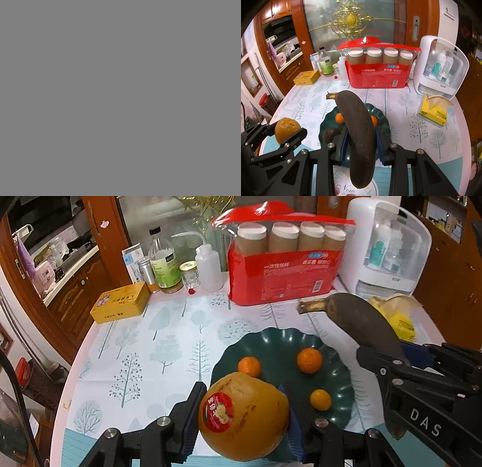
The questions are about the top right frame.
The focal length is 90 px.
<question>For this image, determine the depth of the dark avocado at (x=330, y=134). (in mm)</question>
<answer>The depth is 248 mm.</answer>
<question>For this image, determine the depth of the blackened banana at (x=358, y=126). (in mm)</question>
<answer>The depth is 97 mm.</answer>
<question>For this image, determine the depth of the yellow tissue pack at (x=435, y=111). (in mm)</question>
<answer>The depth is 267 mm.</answer>
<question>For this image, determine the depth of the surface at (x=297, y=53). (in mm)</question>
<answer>The depth is 1136 mm.</answer>
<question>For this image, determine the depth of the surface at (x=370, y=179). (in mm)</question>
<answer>The depth is 90 mm.</answer>
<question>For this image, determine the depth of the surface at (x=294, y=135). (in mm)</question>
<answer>The depth is 98 mm.</answer>
